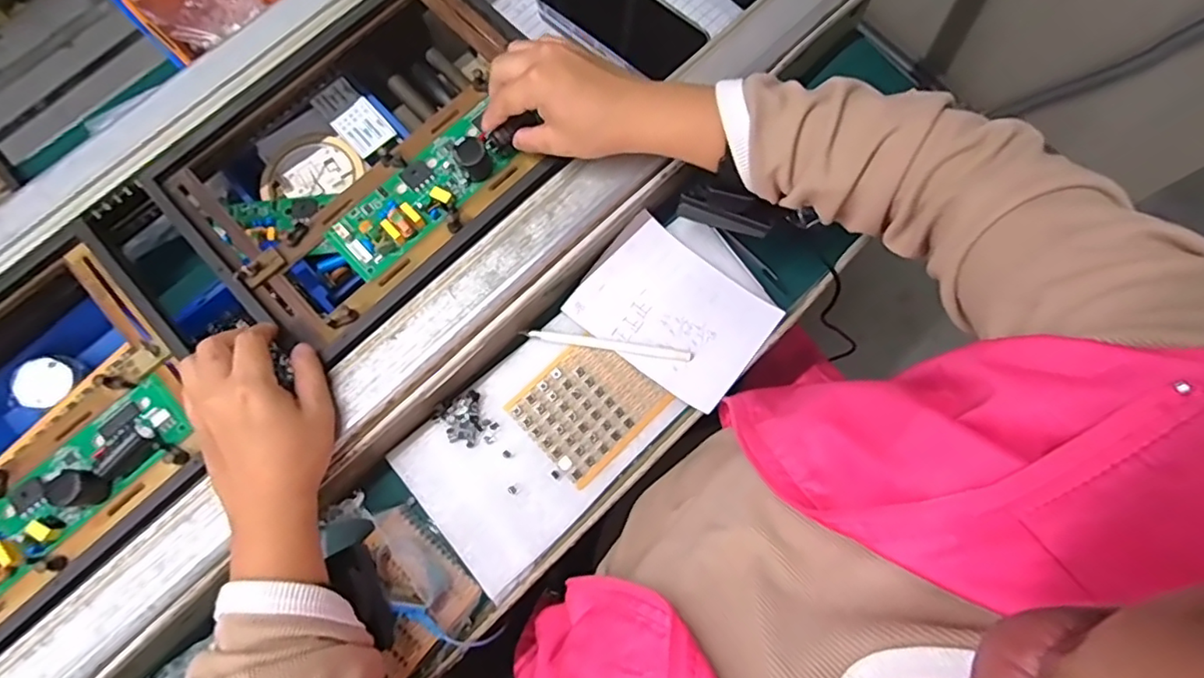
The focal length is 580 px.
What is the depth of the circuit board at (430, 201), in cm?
43.7
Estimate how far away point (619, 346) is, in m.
0.448
